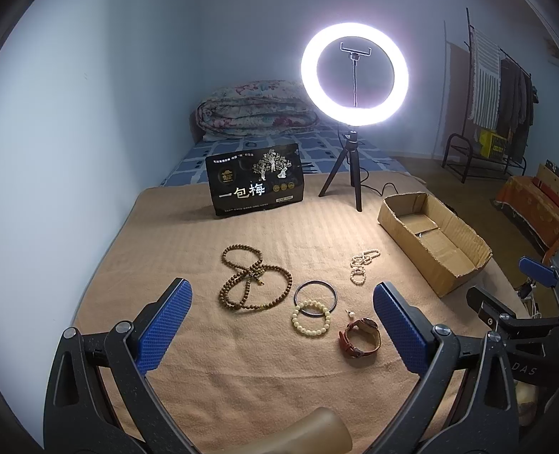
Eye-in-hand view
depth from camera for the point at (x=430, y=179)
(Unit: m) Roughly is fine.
around 1.45 metres
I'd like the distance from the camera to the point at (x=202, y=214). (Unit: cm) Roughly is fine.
around 55 centimetres
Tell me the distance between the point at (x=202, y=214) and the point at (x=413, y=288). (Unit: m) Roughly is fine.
around 0.52 metres
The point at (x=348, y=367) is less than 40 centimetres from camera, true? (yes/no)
yes
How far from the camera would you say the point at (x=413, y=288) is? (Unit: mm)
around 339 millimetres
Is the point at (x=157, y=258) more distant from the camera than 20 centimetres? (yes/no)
yes
